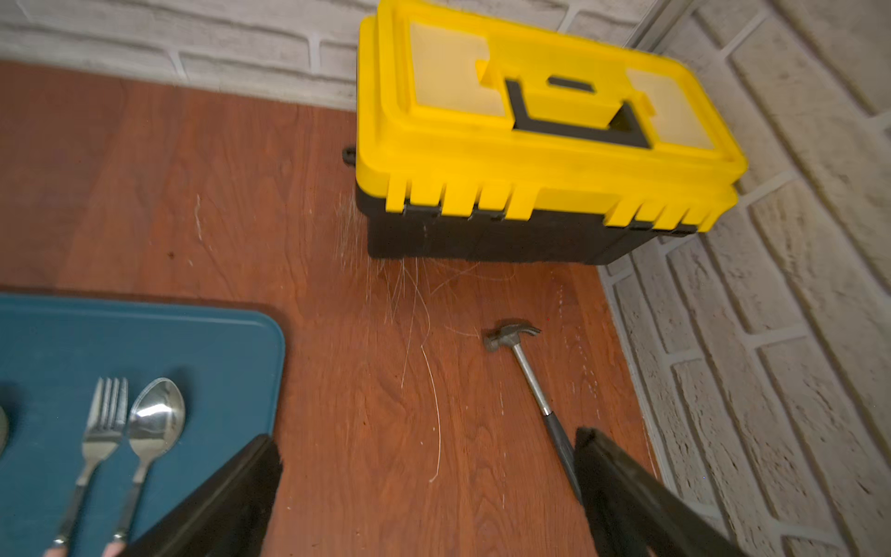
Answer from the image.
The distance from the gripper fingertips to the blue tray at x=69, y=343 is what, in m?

The blue tray at x=69, y=343 is 0.341 metres away.

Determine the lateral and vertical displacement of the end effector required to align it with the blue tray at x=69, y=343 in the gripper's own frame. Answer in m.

It's 0.302 metres to the left and 0.074 metres down.

